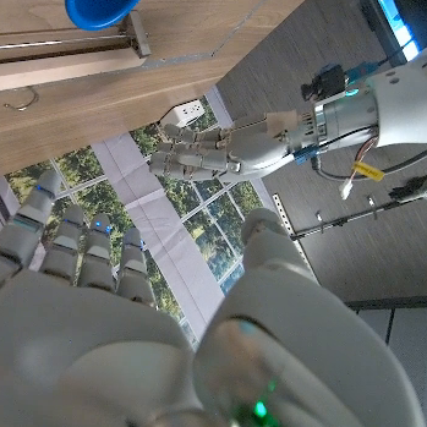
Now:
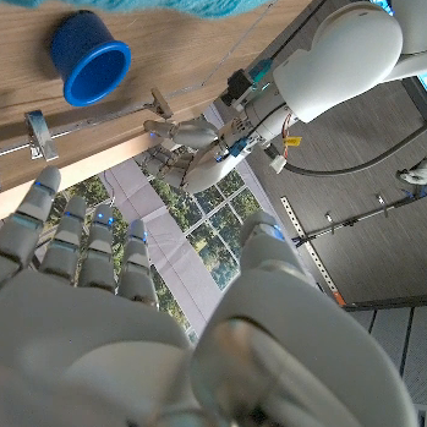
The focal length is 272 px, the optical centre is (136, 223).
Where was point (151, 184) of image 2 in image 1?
[148, 164]
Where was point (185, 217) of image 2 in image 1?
[183, 202]
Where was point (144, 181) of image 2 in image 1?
[142, 161]
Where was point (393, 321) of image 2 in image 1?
[374, 322]
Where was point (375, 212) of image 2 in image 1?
[364, 213]
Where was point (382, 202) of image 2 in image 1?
[372, 204]
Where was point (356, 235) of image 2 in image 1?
[345, 236]
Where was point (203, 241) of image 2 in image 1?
[200, 229]
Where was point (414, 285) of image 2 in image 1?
[396, 288]
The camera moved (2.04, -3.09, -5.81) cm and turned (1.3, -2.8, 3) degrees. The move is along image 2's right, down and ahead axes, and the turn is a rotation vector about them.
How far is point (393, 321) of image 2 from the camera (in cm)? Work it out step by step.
Same point in image 1: (374, 322)
Lens distortion: small, but non-square pixels can throw off triangulation
Estimated depth: about 172.2 cm
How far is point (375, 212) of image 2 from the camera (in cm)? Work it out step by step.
Same point in image 1: (364, 213)
Lens distortion: small
Corrected for the turn = (364, 213) rotated by (-1.3, 2.8, -3) degrees = (387, 206)
Shift in x = 387 - 375 = 12 px
Pixels from centre = 387 - 136 = 251 px
Depth = (focal length * move right - pixels from centre * move ahead) / shift = (272 * 2.04 - 251 * (-5.81)) / 12 = (554.88 - (-1458.31)) / 12 = 2013.19 / 12 = 167.8 cm
